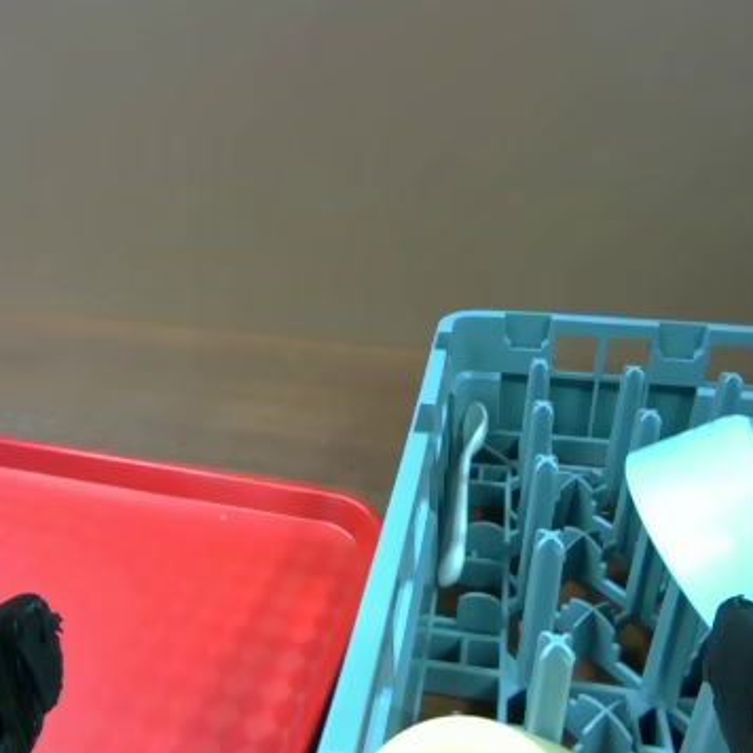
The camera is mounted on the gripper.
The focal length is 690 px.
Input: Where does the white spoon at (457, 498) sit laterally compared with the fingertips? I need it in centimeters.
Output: Probably 3.9 cm to the right.
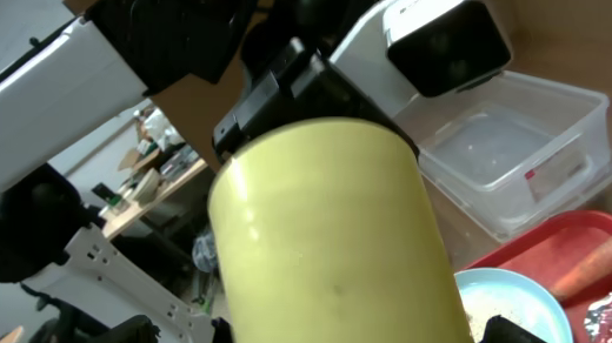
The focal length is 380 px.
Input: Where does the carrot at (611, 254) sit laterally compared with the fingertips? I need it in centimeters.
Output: Probably 29.2 cm to the right.
